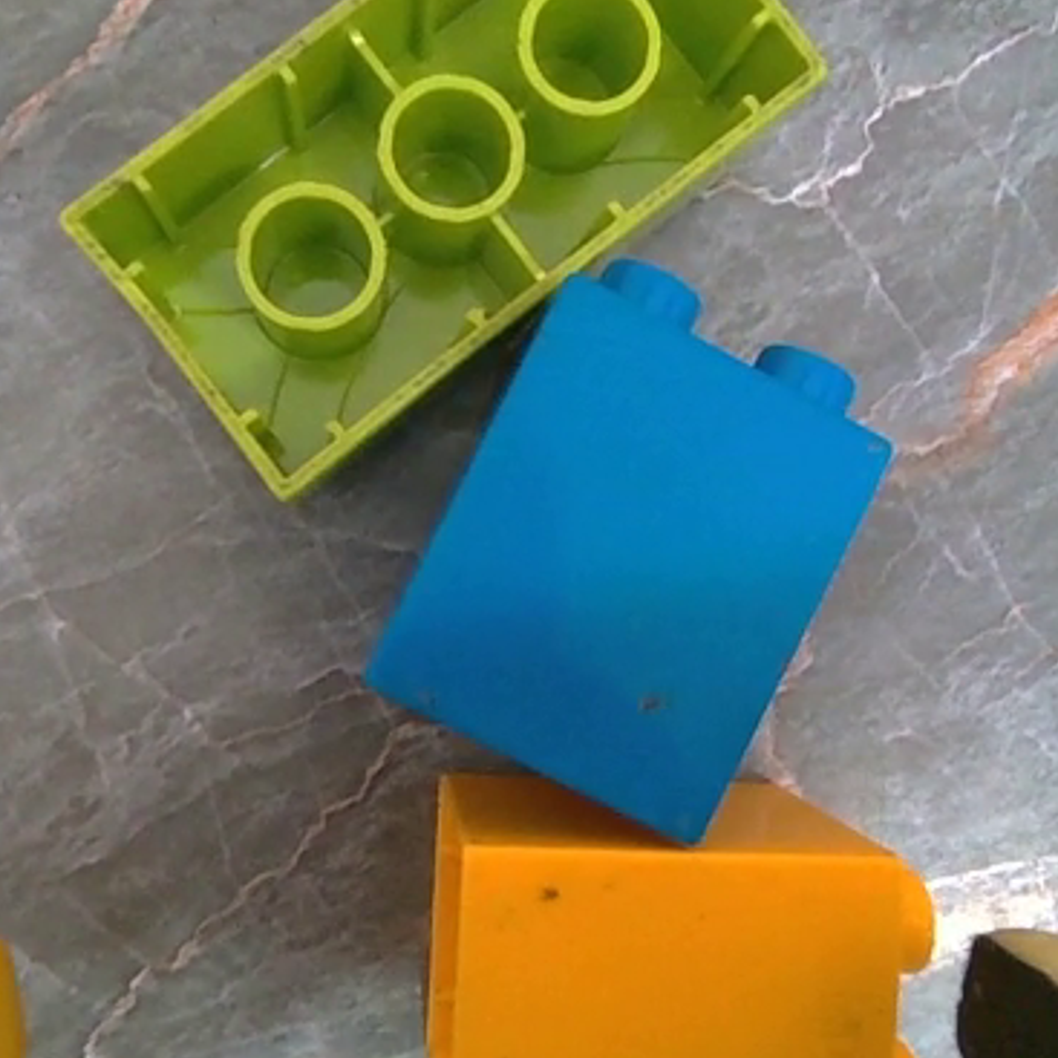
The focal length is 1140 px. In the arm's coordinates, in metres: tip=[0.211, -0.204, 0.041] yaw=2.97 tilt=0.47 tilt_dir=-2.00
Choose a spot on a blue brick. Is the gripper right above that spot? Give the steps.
Blue brick: at (635, 586)
Where the gripper would land: (475, 993)
Error right in the picture ~ 0.013 m
Error up in the picture ~ 0.034 m
Picture right, in the arm's axes = (cos(yaw), sin(yaw)) = (cos(2.97), sin(2.97)) = (-0.985, 0.171)
Picture up, in the arm's axes = (-sin(yaw), cos(yaw)) = (-0.171, -0.985)
Move = error right * picture right + error up * picture up = 0.013 * (-0.985, 0.171) + 0.034 * (-0.171, -0.985) = (-0.019, -0.031) m
Goal = tip + move = (0.211, -0.204) + (-0.019, -0.031) = (0.192, -0.235) m
Length of the move = sqrt((-0.019)**2 + (-0.031)**2) = 0.036 m
Lined up (within 0.02 m)? 0.036 >= 0.02, so no
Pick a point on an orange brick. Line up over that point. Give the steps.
Orange brick: at (664, 1033)
Where the gripper would land: (475, 993)
Error right in the picture ~ 0.015 m
Error up in the picture ~ -0.005 m
Picture right, in the arm's axes = (cos(yaw), sin(yaw)) = (cos(2.97), sin(2.97)) = (-0.985, 0.171)
Picture up, in the arm's axes = (-sin(yaw), cos(yaw)) = (-0.171, -0.985)
Move = error right * picture right + error up * picture up = 0.015 * (-0.985, 0.171) + (-0.005) * (-0.171, -0.985) = (-0.014, 0.007) m
Goal = tip + move = (0.211, -0.204) + (-0.014, 0.007) = (0.197, -0.197) m
Length of the move = sqrt((-0.014)**2 + 0.007**2) = 0.016 m
Lined up before the move (within 0.02 m)? 0.016 < 0.02, so yes
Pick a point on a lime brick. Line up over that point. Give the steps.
Lime brick: at (448, 168)
Where the gripper would land: (475, 993)
Error right in the picture ~ 0.001 m
Error up in the picture ~ 0.077 m
Picture right, in the arm's axes = (cos(yaw), sin(yaw)) = (cos(2.97), sin(2.97)) = (-0.985, 0.171)
Picture up, in the arm's axes = (-sin(yaw), cos(yaw)) = (-0.171, -0.985)
Move = error right * picture right + error up * picture up = 0.001 * (-0.985, 0.171) + 0.077 * (-0.171, -0.985) = (-0.014, -0.076) m
Goal = tip + move = (0.211, -0.204) + (-0.014, -0.076) = (0.197, -0.280) m
Length of the move = sqrt((-0.014)**2 + (-0.076)**2) = 0.077 m
Lined up before the move (within 0.02 m)? 0.077 >= 0.02, so no
